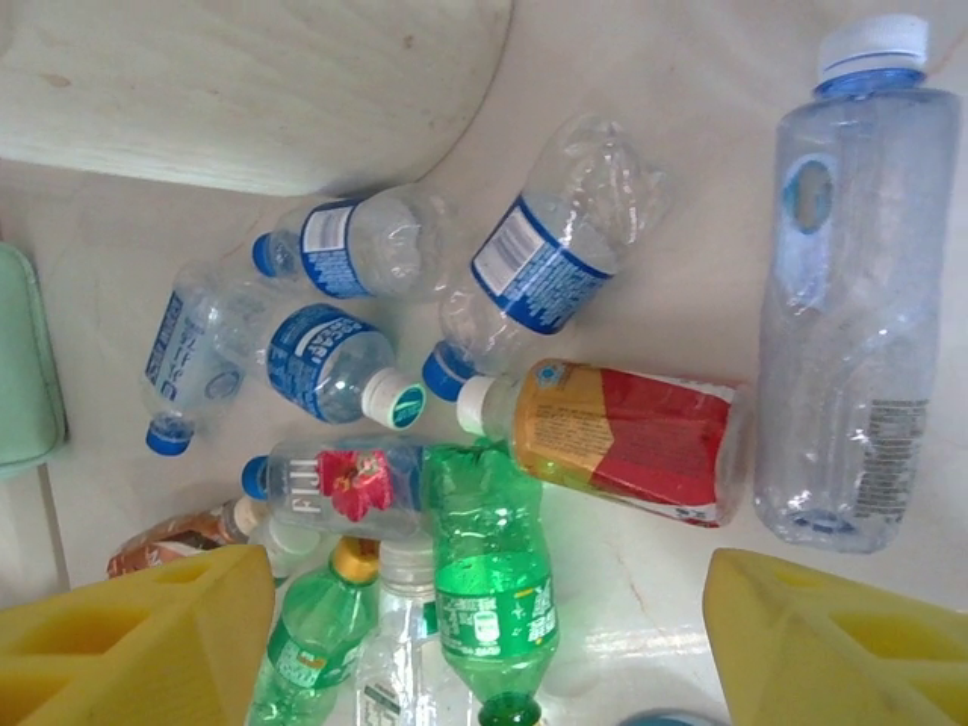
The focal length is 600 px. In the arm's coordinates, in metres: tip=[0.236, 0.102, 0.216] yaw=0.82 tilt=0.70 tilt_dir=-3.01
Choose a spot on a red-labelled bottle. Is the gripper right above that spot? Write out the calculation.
Red-labelled bottle: pixel (636, 442)
Spot straight below the gripper: (710, 439)
Error right in the picture ≈ -0.028 m
Error up in the picture ≈ -0.003 m
Picture right, in the arm's axes = (cos(yaw), sin(yaw)) = (cos(0.82), sin(0.82)) = (0.682, 0.731)
Picture up, in the arm's axes = (-sin(yaw), cos(yaw)) = (-0.731, 0.682)
Move = error right × picture right + error up × picture up = -0.028 × (0.682, 0.731) + (-0.003) × (-0.731, 0.682) = (-0.017, -0.023) m
Target = tip + move = (0.236, 0.102) + (-0.017, -0.023) = (0.219, 0.079) m
Length of the move = √((-0.017)² + (-0.023)²) = 0.029 m
Lined up (within 0.02 m)? 0.029 ≥ 0.02, so no
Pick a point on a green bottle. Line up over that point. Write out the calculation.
Green bottle: pixel (492, 583)
Spot straight below the gripper: (710, 439)
Error right in the picture ≈ -0.098 m
Error up in the picture ≈ -0.079 m
Picture right, in the arm's axes = (cos(yaw), sin(yaw)) = (cos(0.82), sin(0.82)) = (0.682, 0.731)
Picture up, in the arm's axes = (-sin(yaw), cos(yaw)) = (-0.731, 0.682)
Move = error right × picture right + error up × picture up = -0.098 × (0.682, 0.731) + (-0.079) × (-0.731, 0.682) = (-0.009, -0.126) m
Target = tip + move = (0.236, 0.102) + (-0.009, -0.126) = (0.227, -0.024) m
Length of the move = √((-0.009)² + (-0.126)²) = 0.126 m
Lined up before moving (within 0.02 m)? 0.126 ≥ 0.02, so no
